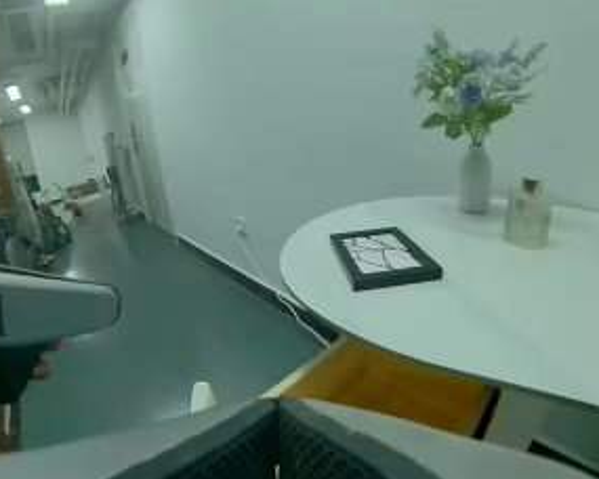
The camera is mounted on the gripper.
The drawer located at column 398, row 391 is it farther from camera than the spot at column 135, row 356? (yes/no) No.
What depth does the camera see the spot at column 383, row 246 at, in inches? 17.7 in.
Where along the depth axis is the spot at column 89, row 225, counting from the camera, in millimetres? 3487 mm.
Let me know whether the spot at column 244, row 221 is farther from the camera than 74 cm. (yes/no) Yes.
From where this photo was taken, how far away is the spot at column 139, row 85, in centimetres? 238.8 cm.
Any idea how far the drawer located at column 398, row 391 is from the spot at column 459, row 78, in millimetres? 506 mm.
